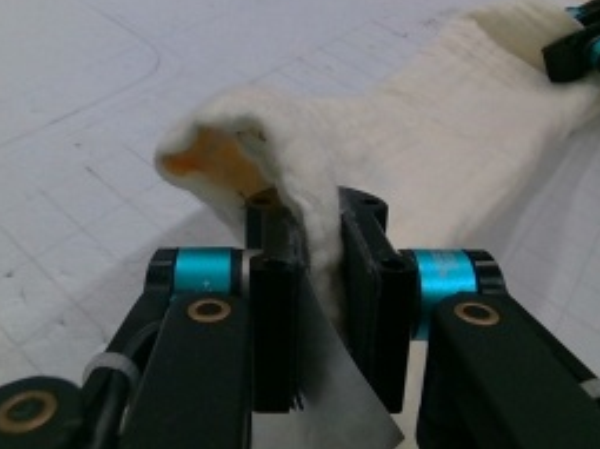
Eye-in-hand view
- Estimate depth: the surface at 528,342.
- The surface at 528,342 sits about 2.7 in away.
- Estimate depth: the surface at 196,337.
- The surface at 196,337 sits about 2.6 in away.
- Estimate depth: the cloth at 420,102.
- The cloth at 420,102 sits about 9.7 in away.
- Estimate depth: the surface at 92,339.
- The surface at 92,339 sits about 5.8 in away.
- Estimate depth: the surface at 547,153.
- The surface at 547,153 sits about 10.1 in away.
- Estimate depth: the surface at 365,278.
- The surface at 365,278 sits about 3.4 in away.
